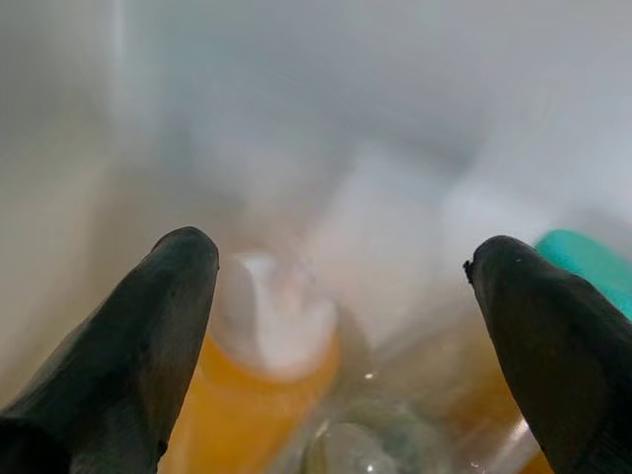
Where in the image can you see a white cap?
(273, 341)

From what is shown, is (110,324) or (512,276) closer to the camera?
(110,324)

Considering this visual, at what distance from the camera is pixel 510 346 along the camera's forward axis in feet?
0.27

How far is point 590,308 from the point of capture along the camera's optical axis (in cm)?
6.6

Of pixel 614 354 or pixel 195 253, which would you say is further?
pixel 195 253

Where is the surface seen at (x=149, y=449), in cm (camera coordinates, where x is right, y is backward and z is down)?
(-2.7, -6.5, 3.5)

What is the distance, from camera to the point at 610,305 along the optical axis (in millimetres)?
68

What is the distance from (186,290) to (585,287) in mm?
73

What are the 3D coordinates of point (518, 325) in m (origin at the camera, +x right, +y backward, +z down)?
(0.040, -0.079, 0.018)

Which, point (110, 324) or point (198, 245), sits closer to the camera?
point (110, 324)

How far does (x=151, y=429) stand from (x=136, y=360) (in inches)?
0.55

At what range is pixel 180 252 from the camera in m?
0.08

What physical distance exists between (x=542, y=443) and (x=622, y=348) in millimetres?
28

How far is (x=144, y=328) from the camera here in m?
0.06

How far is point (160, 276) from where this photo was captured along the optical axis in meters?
0.07

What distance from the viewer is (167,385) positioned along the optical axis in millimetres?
70

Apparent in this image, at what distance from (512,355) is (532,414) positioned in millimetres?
11

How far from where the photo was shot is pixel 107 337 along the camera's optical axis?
6.0 cm
